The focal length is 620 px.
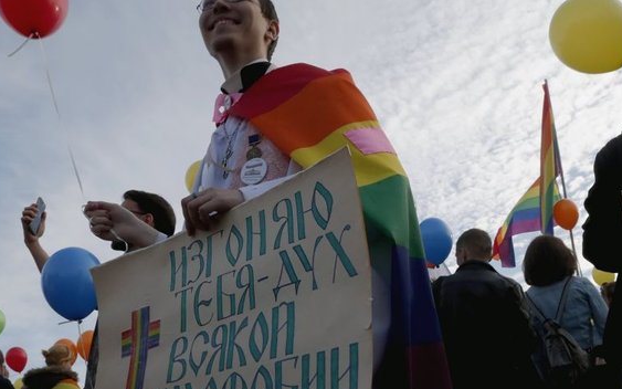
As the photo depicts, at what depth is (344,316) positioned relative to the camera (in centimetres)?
117

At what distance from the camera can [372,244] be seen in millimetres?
1363

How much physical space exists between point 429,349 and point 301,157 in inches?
21.9

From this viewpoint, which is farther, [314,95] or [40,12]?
[40,12]

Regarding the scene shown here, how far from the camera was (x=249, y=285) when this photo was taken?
1.36 m

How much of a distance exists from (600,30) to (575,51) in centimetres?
20

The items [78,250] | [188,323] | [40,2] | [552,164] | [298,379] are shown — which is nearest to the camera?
[298,379]

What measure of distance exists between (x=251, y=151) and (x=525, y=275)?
3149 millimetres

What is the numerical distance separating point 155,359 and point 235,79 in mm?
892

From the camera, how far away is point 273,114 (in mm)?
1677

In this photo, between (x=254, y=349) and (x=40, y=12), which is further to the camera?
(x=40, y=12)

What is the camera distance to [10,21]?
3.40m

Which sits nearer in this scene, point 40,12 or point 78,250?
point 40,12

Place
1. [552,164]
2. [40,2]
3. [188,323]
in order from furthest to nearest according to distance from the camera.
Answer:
[552,164], [40,2], [188,323]

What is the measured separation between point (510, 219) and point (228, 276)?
889 centimetres

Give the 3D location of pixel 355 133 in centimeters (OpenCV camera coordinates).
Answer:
(11, -15, 155)

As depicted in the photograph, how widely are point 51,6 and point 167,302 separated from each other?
8.38ft

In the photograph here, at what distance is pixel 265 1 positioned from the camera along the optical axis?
7.08 feet

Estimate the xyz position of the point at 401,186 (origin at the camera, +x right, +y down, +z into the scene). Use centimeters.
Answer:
(21, -2, 142)

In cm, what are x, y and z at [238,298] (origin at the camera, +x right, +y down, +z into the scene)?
(-16, 23, 138)

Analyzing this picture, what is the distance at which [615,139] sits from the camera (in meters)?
1.93

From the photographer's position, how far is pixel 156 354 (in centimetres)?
150

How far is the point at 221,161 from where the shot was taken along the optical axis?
179cm
